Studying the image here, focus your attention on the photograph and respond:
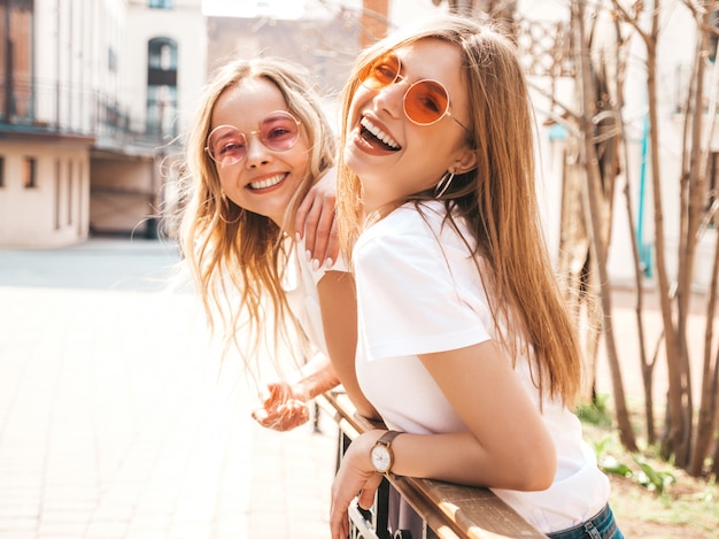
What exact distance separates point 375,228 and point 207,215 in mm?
1051

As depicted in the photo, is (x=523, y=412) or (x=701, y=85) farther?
(x=701, y=85)

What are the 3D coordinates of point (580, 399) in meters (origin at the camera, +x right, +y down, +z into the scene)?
(0.42, 0.25, 1.71)

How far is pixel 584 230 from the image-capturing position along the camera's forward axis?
7156mm

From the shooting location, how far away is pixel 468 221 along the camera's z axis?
1.52 m

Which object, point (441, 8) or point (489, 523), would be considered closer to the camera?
point (489, 523)

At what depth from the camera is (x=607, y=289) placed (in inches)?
212

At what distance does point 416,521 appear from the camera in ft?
5.65

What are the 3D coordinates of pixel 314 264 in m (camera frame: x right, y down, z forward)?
(-0.10, -0.01, 1.93)

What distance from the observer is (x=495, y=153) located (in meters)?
1.51

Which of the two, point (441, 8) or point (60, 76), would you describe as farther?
point (60, 76)

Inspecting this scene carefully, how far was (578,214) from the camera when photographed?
7242mm

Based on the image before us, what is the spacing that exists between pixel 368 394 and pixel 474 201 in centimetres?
39

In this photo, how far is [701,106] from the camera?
15.4ft

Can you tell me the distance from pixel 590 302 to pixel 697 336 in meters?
10.6

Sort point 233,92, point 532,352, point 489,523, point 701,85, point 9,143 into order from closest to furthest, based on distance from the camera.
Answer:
1. point 489,523
2. point 532,352
3. point 233,92
4. point 701,85
5. point 9,143

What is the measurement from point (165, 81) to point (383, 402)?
39.8m

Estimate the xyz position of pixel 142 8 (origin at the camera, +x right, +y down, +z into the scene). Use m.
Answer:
(-9.60, -11.56, 39.62)

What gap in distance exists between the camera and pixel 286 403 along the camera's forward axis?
7.54 feet

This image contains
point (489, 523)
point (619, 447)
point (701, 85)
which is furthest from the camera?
point (619, 447)

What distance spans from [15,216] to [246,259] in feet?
80.6

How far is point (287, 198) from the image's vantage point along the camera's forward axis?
2.20 metres

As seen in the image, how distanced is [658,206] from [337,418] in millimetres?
3239
